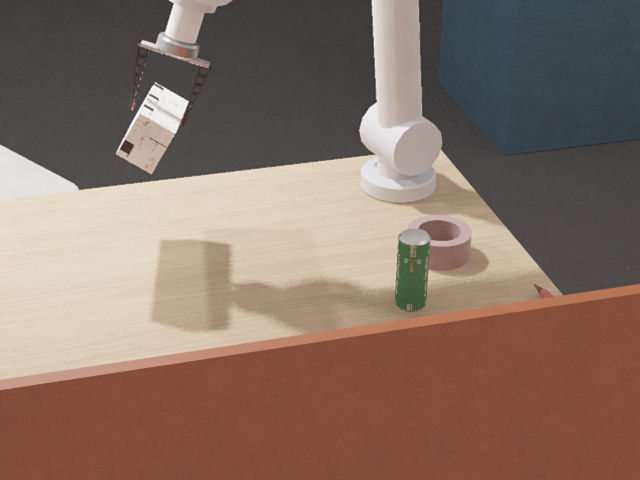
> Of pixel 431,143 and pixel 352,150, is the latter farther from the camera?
Yep
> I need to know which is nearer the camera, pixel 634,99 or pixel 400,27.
Pixel 400,27
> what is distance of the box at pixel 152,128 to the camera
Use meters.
2.66 m
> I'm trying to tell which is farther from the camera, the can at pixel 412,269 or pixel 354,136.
Pixel 354,136
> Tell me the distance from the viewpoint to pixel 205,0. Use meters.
2.65 m
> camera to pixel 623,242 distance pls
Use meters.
4.54 m
